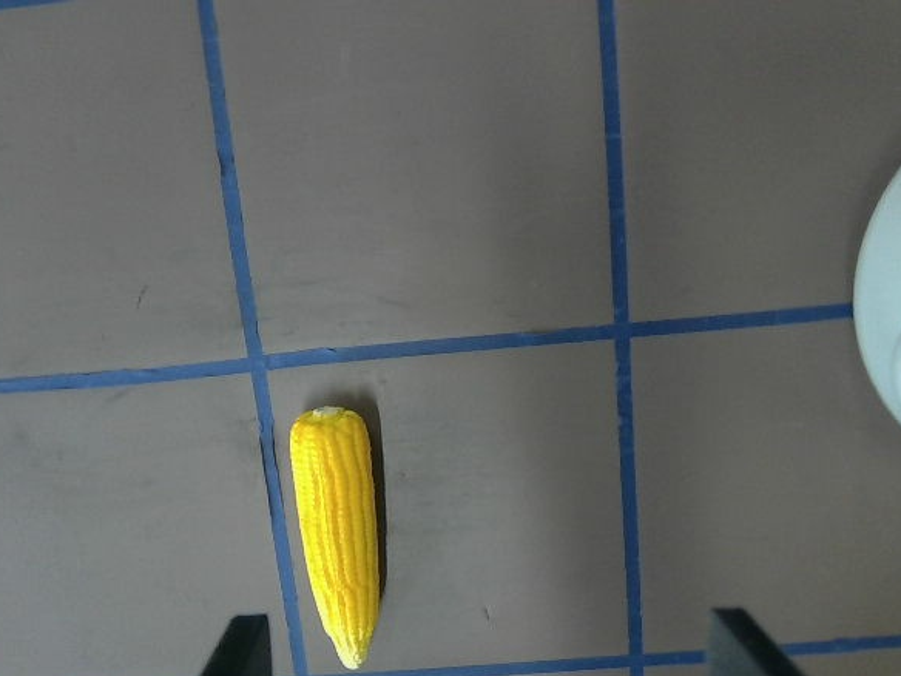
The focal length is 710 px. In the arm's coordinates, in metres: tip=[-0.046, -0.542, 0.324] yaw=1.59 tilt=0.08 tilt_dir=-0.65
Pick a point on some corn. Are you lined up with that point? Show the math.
Corn: pixel (327, 439)
Spot straight below the gripper: (469, 380)
Gap right in the picture: about -0.087 m
Gap up in the picture: about -0.028 m
Picture right, in the arm's axes = (cos(yaw), sin(yaw)) = (cos(1.59), sin(1.59)) = (-0.019, 1.000)
Picture up, in the arm's axes = (-sin(yaw), cos(yaw)) = (-1.000, -0.019)
Move = gap right * picture right + gap up * picture up = -0.087 * (-0.019, 1.000) + (-0.028) * (-1.000, -0.019) = (0.030, -0.086) m
New position = tip + move = (-0.046, -0.542) + (0.030, -0.086) = (-0.016, -0.628) m
Distance to move = sqrt(0.030^2 + (-0.086)^2) = 0.091 m
Lined up (within 0.02 m)? 0.091 >= 0.02, so no
